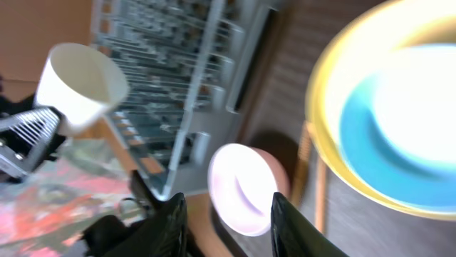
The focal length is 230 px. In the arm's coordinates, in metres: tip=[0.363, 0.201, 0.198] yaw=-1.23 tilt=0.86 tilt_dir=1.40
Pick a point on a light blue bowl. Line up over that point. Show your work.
Light blue bowl: at (420, 186)
Going straight down, the gripper lands at: (356, 159)
Gap right in the image ≈ 0.045 m
Gap up in the image ≈ -0.019 m
Image right, in the arm's axes = (cos(yaw), sin(yaw)) = (cos(-1.23), sin(-1.23)) = (0.334, -0.942)
Image up, in the arm's axes = (-sin(yaw), cos(yaw)) = (0.942, 0.334)
Move = gap right × image right + gap up × image up = 0.045 × (0.334, -0.942) + (-0.019) × (0.942, 0.334) = (-0.003, -0.049) m
New position = tip + move = (0.363, 0.201) + (-0.003, -0.049) = (0.360, 0.152) m
Length of the move = √((-0.003)² + (-0.049)²) = 0.049 m
Lined up already (within 0.02 m)? 0.049 ≥ 0.02, so no
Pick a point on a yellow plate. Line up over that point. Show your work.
Yellow plate: at (404, 23)
Going straight down, the gripper lands at: (356, 159)
Gap right in the image ≈ 0.028 m
Gap up in the image ≈ 0.123 m
Image right, in the arm's axes = (cos(yaw), sin(yaw)) = (cos(-1.23), sin(-1.23)) = (0.334, -0.942)
Image up, in the arm's axes = (-sin(yaw), cos(yaw)) = (0.942, 0.334)
Move = gap right × image right + gap up × image up = 0.028 × (0.334, -0.942) + 0.123 × (0.942, 0.334) = (0.125, 0.015) m
New position = tip + move = (0.363, 0.201) + (0.125, 0.015) = (0.488, 0.216) m
Length of the move = √(0.125² + 0.015²) = 0.126 m
Lined up already (within 0.02 m)? 0.126 ≥ 0.02, so no
